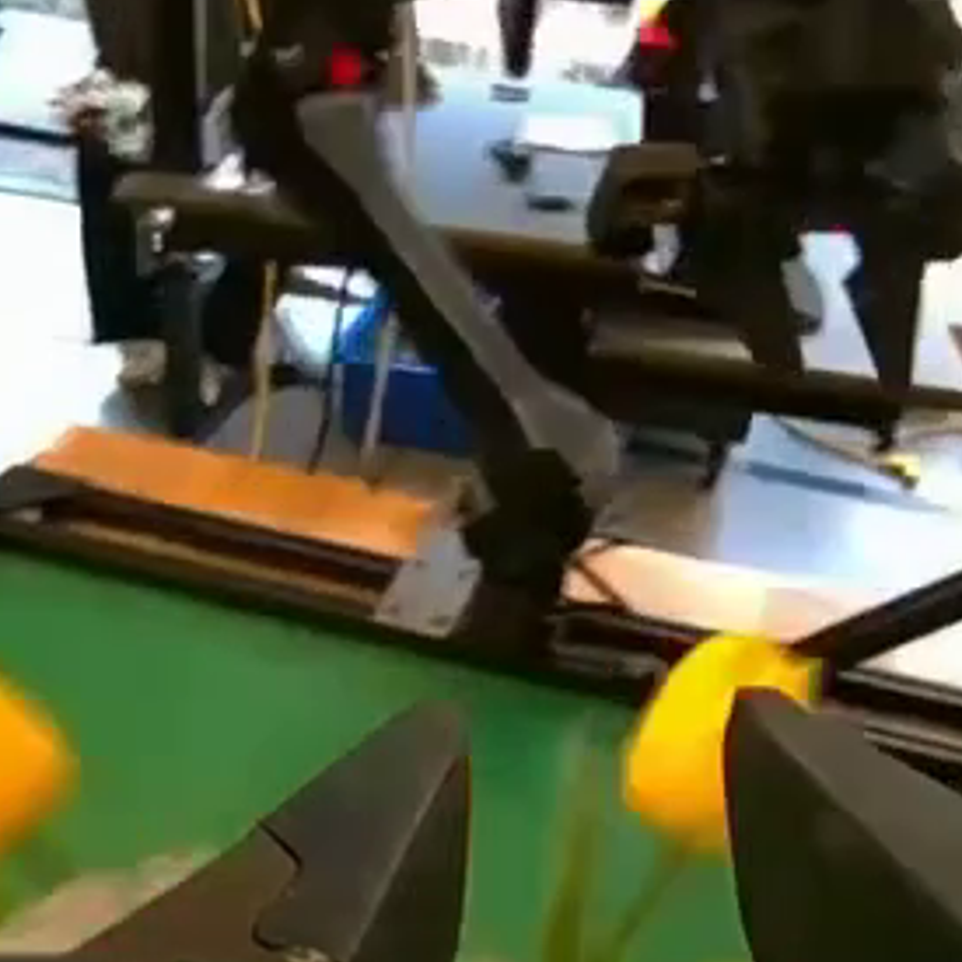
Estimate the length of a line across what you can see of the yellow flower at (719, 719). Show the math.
True size: about 4.5 cm
Endpoints: (658, 826), (765, 641)
Size in the image = sqrt((765 - 658)^2 + (826 - 641)^2) = 214 px
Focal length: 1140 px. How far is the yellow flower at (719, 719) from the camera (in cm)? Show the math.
Depth = focal length * true size / size in the image = 1140 * 4.5 / 214 = 24.0 cm
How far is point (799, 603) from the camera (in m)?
0.739
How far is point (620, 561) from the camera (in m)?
0.808
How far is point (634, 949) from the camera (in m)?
0.556
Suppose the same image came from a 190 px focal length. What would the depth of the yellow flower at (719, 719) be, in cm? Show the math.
Depth = focal length * true size / size in the image = 190 * 4.5 / 214 = 4.0 cm
